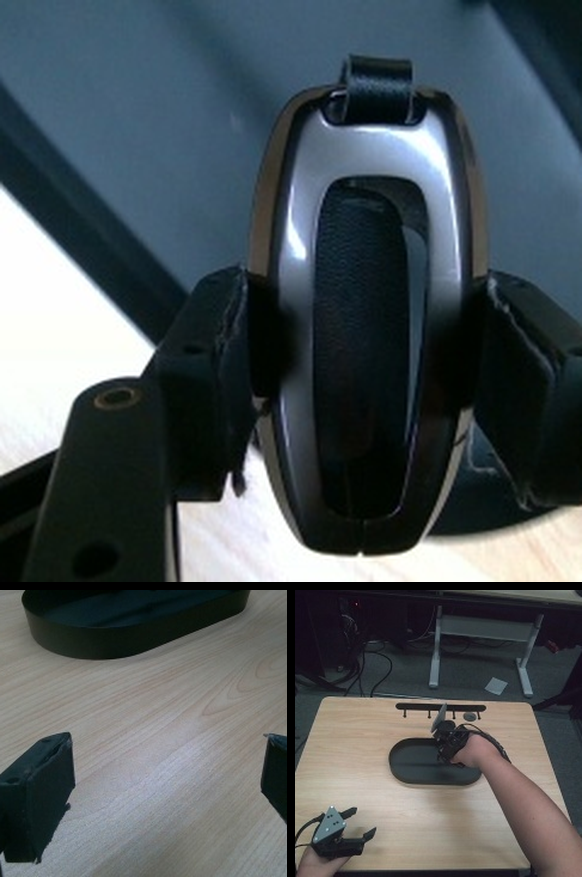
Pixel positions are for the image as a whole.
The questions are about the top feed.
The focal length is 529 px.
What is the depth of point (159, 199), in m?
0.170
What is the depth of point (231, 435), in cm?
7.5
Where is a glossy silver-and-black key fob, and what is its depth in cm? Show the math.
Location: (362, 353)
Edges: (248, 306), (481, 306)
Apparent span = 481 - 248 = 233 px
True span ≈ 3.8 cm
Distance = focal length · true span / apparent span = 529 · 3.8 / 233 = 8.6 cm
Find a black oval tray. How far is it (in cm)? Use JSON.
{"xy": [120, 146], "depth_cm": 16.5}
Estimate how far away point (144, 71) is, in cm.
16.1
